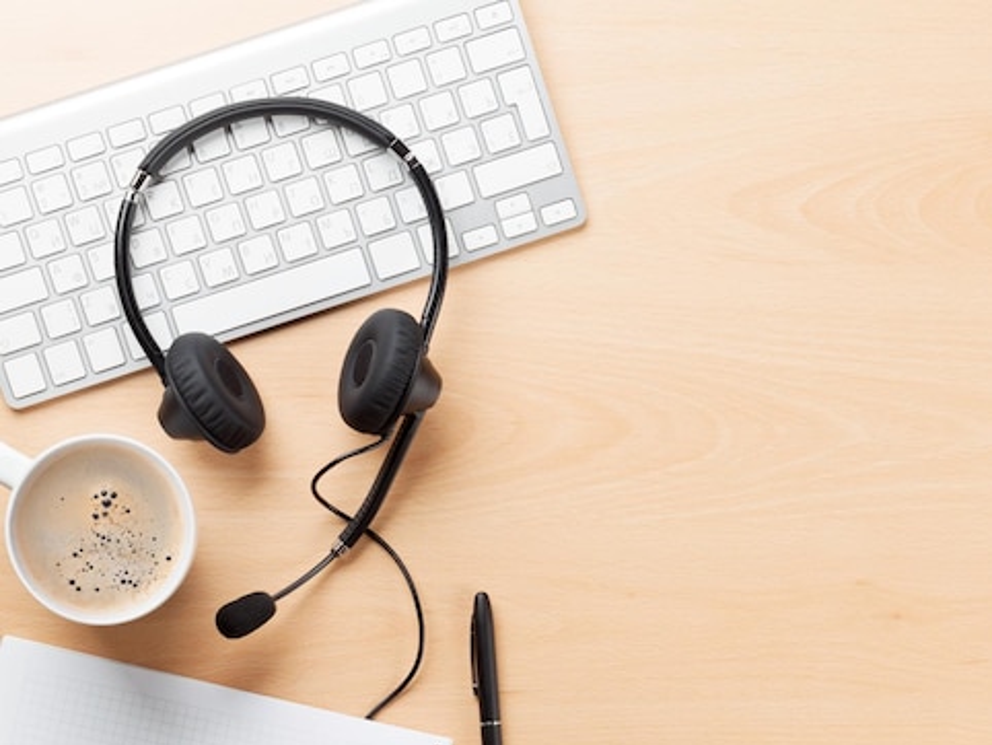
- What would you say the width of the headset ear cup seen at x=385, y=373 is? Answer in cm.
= 5.6
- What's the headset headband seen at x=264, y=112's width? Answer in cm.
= 14.1
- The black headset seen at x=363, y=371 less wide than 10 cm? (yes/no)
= No.
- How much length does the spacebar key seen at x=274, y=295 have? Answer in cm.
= 9.1
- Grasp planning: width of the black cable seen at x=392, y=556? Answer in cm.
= 0.4
